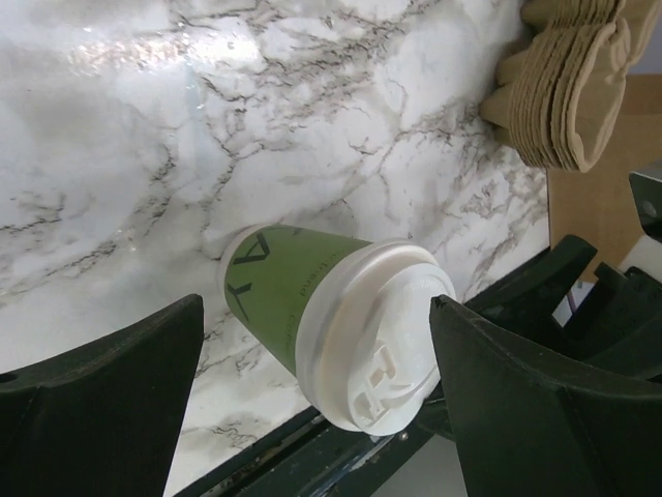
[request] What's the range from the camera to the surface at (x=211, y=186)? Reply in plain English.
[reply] About 23 cm.
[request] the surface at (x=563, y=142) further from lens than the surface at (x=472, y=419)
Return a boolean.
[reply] true
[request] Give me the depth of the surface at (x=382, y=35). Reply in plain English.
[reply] 28 cm, roughly.
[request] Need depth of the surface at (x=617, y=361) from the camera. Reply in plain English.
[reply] Maybe 17 cm.
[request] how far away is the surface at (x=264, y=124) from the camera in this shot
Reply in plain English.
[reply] Estimated at 24 cm.
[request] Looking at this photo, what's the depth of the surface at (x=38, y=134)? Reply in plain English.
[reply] 17 cm, roughly.
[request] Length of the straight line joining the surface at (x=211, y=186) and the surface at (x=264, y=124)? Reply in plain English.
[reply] About 5 cm.
